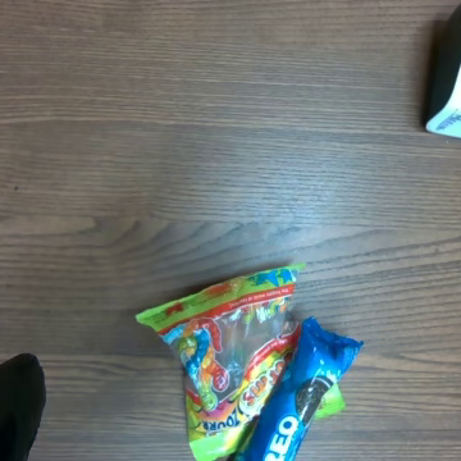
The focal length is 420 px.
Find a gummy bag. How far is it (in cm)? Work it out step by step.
Location: (227, 327)
Endpoints: (216, 284), (262, 407)
Apparent size = √((262 − 216)² + (407 − 284)²) = 131 px
True size ≈ 11.0 cm
Distance from the camera = focal length × true size / apparent size = 420 × 11.0 / 131 = 35.3 cm
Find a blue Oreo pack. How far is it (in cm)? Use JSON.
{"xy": [327, 351], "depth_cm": 34.1}
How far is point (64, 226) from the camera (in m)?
0.37
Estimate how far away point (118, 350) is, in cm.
37.4
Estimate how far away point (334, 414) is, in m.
0.39
